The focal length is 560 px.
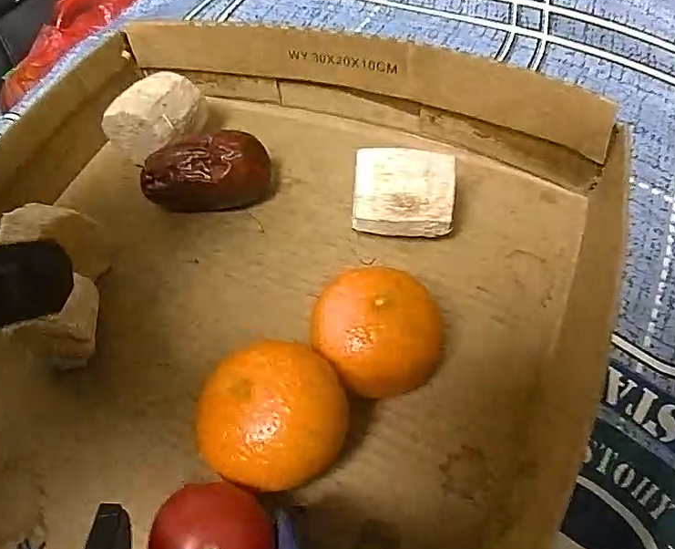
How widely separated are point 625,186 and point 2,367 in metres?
0.203

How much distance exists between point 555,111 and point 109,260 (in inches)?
6.28

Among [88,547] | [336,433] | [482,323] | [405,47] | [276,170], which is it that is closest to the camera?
[88,547]

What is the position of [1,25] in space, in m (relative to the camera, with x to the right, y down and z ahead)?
(-0.529, -0.456, 0.765)

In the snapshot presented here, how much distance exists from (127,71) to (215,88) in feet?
0.137

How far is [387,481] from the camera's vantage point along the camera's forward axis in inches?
5.33

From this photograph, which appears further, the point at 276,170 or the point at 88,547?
the point at 276,170

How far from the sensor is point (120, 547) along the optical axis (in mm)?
91

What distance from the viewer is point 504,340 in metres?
0.157

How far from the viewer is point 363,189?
0.535ft

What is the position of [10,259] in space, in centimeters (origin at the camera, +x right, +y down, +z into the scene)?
(-7.0, -0.5, 10.7)

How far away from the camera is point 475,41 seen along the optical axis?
244 mm

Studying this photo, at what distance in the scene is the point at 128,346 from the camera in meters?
0.162

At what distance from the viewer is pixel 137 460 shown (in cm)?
14.0

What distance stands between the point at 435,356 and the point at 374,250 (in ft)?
0.159

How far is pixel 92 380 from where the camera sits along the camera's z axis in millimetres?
156

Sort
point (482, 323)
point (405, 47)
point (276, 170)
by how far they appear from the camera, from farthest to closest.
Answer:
point (276, 170)
point (405, 47)
point (482, 323)

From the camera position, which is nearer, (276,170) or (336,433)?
(336,433)

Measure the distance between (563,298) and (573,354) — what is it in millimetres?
33

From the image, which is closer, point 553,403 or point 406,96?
point 553,403

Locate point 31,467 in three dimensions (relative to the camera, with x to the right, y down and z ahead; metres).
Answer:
(-0.089, 0.056, 0.139)

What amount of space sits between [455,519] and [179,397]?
0.273ft

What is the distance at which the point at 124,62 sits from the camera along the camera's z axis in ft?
0.741
